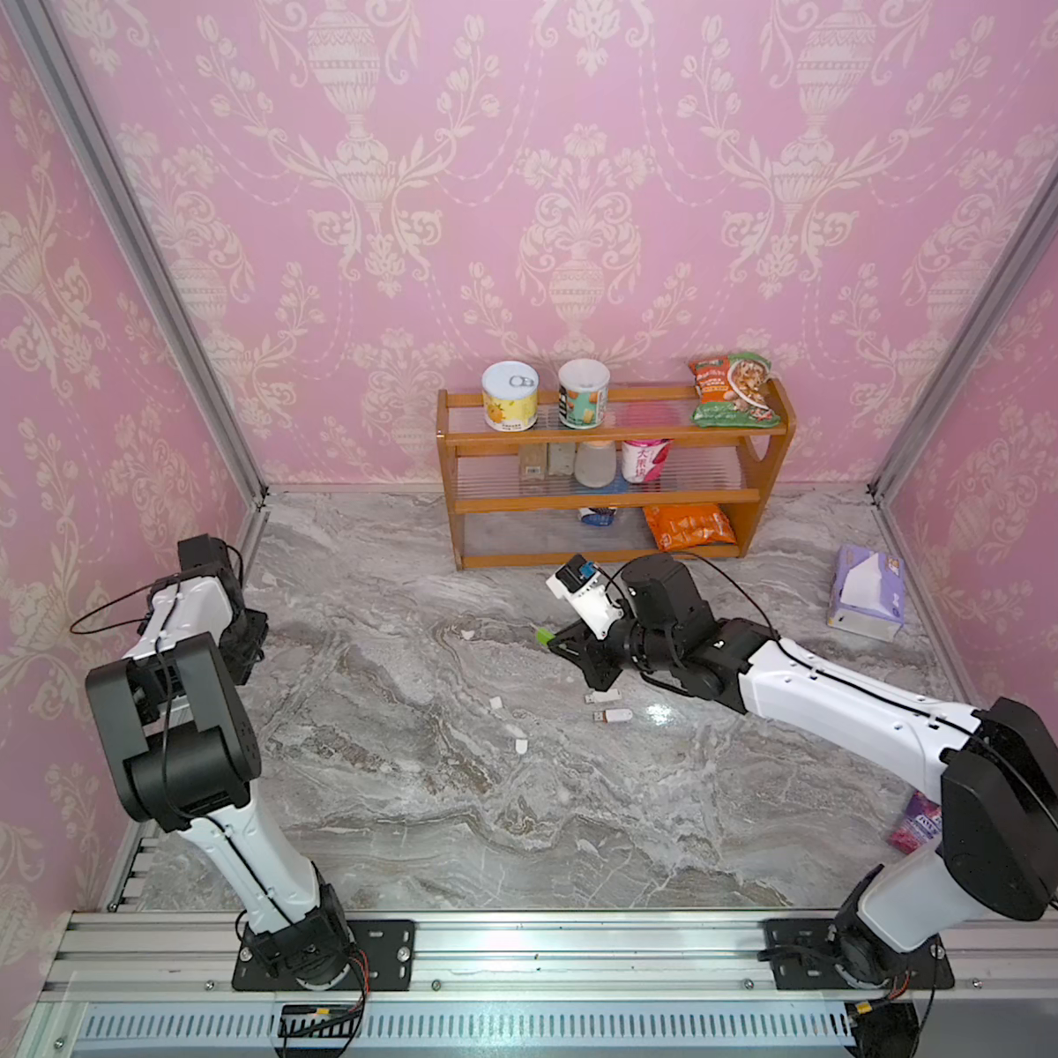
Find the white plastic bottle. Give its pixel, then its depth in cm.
(595, 460), 100.7 cm
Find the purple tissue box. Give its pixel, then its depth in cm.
(868, 598), 99.8 cm
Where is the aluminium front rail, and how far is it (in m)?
(69, 956), 0.781 m
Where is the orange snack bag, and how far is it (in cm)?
(692, 524), 111.4 cm
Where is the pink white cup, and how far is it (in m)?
(644, 461), 0.984 m
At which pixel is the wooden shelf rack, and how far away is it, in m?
(653, 480), 0.995 m
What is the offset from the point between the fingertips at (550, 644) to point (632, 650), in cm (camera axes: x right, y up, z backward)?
8.6, 1.0, 11.7
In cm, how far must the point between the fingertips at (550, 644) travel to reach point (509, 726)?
18.2
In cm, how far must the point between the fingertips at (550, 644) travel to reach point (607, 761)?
20.5
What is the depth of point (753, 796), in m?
0.871
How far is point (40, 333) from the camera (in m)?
0.736
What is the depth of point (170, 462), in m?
0.996
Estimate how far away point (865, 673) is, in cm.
98.7
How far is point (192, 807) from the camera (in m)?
0.528
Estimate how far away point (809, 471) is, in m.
1.243
